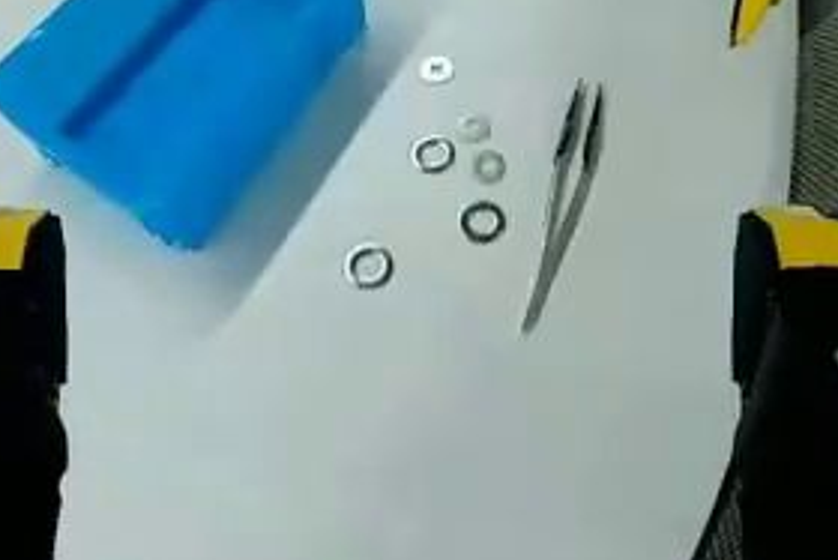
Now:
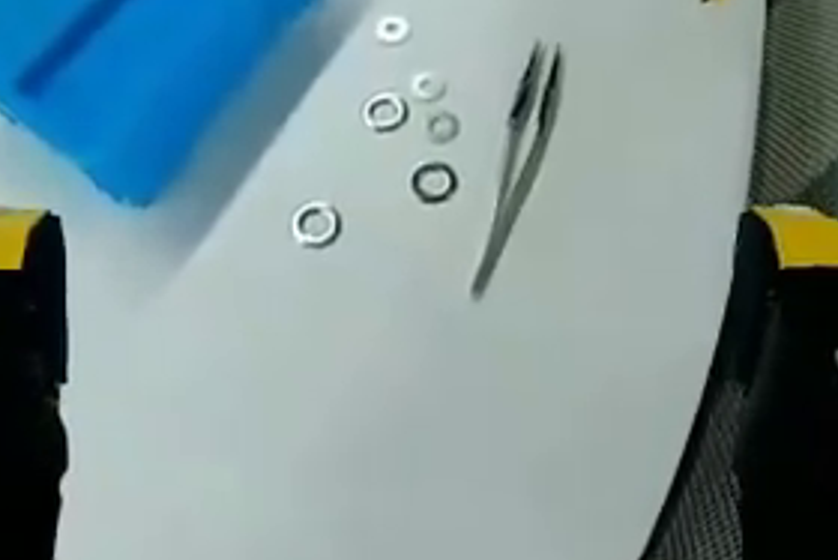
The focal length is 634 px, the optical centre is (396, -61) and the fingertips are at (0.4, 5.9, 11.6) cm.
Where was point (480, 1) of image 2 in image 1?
[521, 41]
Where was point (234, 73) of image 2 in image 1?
[282, 117]
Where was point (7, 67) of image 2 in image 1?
[51, 112]
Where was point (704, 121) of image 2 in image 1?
[739, 156]
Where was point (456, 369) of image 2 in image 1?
[507, 401]
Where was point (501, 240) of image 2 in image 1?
[549, 277]
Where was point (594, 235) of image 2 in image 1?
[637, 270]
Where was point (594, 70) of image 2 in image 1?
[634, 109]
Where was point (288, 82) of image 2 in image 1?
[336, 125]
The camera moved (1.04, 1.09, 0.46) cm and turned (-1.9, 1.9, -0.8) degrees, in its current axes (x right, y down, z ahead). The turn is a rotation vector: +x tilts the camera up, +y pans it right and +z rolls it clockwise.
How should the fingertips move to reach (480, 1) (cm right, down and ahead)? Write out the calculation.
Match in image 1: (521, 41)
Lens distortion: too large to triangulate
Depth ≈ 31.7 cm
Right of the camera = (x − centre x) × depth ÷ focal length = (480 − 396) × 31.7 ÷ 634 = 4.2 cm
Down from the camera = (y − centre y) × depth ÷ focal length = (1 − (-61)) × 31.7 ÷ 634 = 3.1 cm
From the fingertips = (right, down, depth) − fingertips = (4.2, 3.1, 31.7) − (0.4, 5.9, 11.6) = (3.8, -2.8, 20.1) cm
Would the fingertips close on that exact spot? no
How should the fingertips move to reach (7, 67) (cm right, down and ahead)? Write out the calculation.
Match in image 1: (51, 112)
Lens distortion: too large to triangulate
Depth ≈ 27.0 cm
Right of the camera ≈ -19.5 cm
Down from the camera ≈ 6.4 cm
From the fingertips = (right, down, depth) − fingertips = (-19.5, 6.4, 27.0) − (0.4, 5.9, 11.6) = (-19.9, 0.5, 15.4) cm
Would the fingertips close on that exact spot? no
